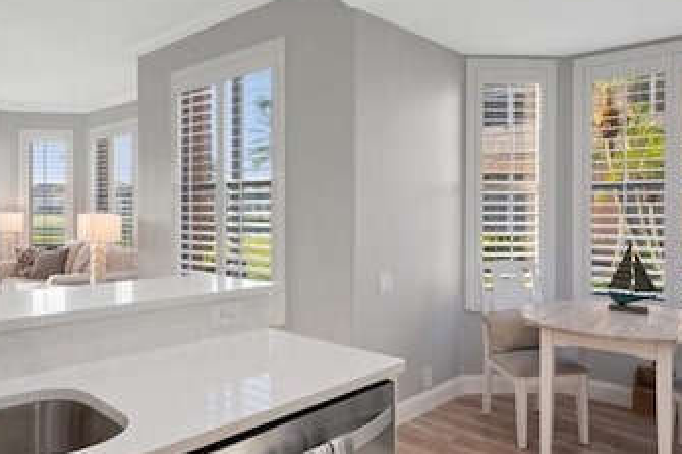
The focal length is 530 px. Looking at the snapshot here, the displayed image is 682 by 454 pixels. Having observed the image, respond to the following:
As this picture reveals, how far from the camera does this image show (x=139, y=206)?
4955mm

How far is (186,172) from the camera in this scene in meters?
4.30

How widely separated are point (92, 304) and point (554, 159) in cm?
331

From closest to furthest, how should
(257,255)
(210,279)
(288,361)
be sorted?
1. (288,361)
2. (210,279)
3. (257,255)

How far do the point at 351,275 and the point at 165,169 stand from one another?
229 centimetres

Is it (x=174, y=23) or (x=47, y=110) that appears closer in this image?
(x=174, y=23)

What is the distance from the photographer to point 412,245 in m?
3.47

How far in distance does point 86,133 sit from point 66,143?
348 mm

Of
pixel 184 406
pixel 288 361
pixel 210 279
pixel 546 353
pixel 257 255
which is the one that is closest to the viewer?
pixel 184 406

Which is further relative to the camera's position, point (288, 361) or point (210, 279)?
point (210, 279)

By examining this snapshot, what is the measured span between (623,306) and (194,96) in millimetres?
3409

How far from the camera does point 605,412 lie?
3.45 meters

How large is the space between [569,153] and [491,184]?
60cm

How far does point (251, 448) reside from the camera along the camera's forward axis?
113cm

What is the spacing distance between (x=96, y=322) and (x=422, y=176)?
8.03ft

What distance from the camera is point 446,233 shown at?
3.76 m

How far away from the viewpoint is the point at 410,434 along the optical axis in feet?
10.4

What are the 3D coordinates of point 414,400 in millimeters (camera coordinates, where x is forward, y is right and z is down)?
(3437, 489, 1135)

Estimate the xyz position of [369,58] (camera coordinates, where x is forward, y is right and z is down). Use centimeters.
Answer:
(312, 18, -101)

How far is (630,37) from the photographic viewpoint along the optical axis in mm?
3393

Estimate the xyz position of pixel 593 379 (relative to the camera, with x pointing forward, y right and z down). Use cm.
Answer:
(370, 182, 110)

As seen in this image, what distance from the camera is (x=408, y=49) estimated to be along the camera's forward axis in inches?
134

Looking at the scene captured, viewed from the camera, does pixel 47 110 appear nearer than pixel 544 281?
No
